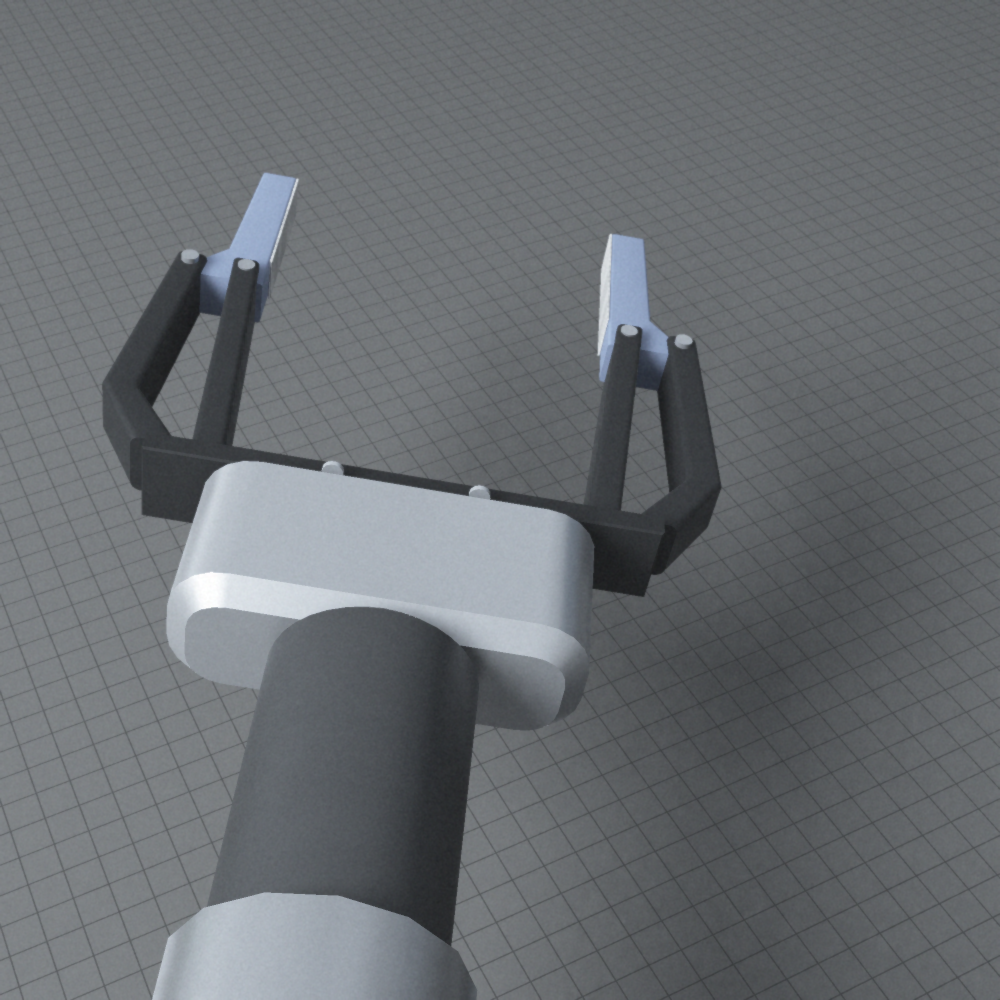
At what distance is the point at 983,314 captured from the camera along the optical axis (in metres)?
0.592

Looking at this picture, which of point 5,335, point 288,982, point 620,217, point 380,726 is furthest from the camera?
point 620,217

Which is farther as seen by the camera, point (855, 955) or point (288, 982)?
point (855, 955)

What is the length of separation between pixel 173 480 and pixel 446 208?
31.6 cm

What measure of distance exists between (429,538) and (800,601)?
0.180 m

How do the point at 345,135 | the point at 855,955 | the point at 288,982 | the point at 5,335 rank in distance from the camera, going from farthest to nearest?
1. the point at 345,135
2. the point at 5,335
3. the point at 855,955
4. the point at 288,982

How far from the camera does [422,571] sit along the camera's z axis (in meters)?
0.332

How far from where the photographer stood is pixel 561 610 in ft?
1.088

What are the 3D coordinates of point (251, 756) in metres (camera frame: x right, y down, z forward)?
(-0.047, 0.049, 0.299)

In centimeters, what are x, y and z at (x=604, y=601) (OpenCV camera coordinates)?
(3.2, 3.1, 48.3)

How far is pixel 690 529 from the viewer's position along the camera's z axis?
379mm

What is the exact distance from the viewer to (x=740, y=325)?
1.930 feet

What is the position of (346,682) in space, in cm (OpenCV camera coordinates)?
(-2.9, 3.5, 30.1)

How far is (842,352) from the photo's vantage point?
0.575 m

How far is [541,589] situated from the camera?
33.4 cm

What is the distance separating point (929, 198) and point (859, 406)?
0.481ft

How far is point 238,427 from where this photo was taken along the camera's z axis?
0.547 meters

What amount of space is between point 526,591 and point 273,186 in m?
0.176

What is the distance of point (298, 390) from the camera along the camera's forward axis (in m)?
0.562

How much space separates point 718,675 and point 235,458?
0.566 feet

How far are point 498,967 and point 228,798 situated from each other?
0.091 m

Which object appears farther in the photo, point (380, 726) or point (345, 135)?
point (345, 135)

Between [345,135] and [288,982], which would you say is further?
[345,135]
